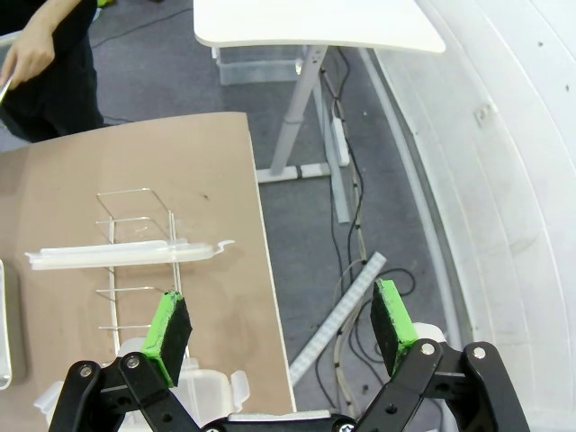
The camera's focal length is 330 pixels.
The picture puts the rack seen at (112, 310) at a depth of 1.2 ft.
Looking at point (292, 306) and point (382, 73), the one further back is point (382, 73).
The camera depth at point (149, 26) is 5.4 ft.
